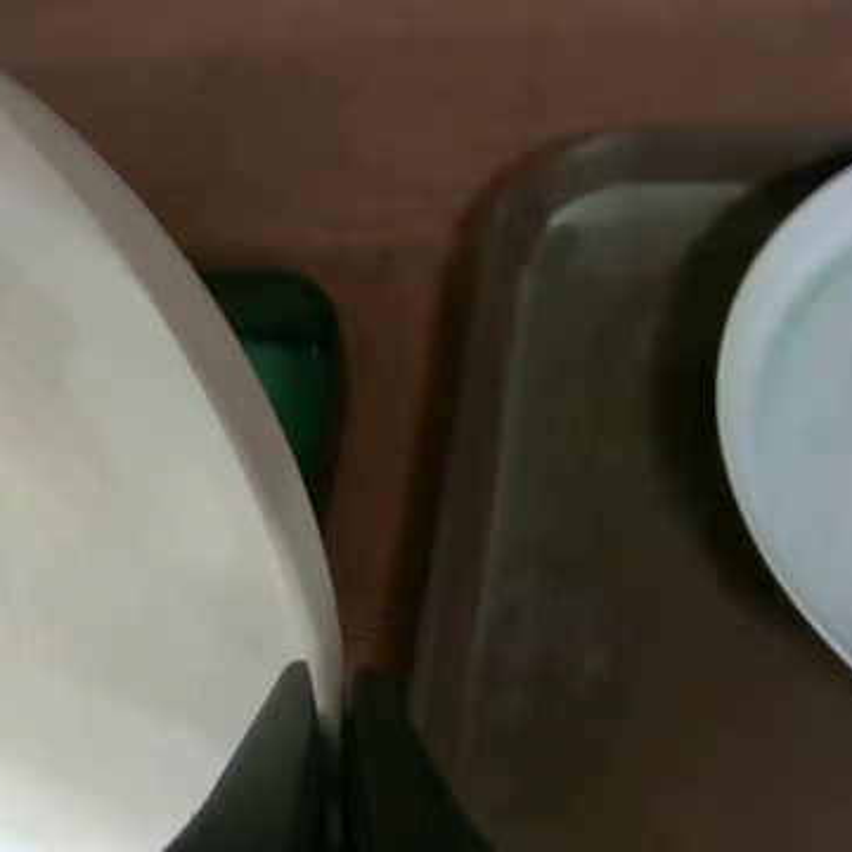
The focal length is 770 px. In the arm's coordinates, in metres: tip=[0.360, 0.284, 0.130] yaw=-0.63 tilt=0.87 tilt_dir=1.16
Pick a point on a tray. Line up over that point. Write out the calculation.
Tray: at (647, 718)
Spot straight below the gripper: (455, 737)
Error right in the image ≈ 0.051 m
Error up in the image ≈ 0.004 m
Image right, in the arm's axes = (cos(yaw), sin(yaw)) = (cos(-0.63), sin(-0.63)) = (0.808, -0.589)
Image up, in the arm's axes = (-sin(yaw), cos(yaw)) = (0.589, 0.808)
Move = error right × image right + error up × image up = 0.051 × (0.808, -0.589) + 0.004 × (0.589, 0.808) = (0.044, -0.027) m
Target = tip + move = (0.360, 0.284) + (0.044, -0.027) = (0.404, 0.257) m
Length of the move = √(0.044² + (-0.027)²) = 0.052 m
Lined up before moving (within 0.02 m)? 0.052 ≥ 0.02, so no
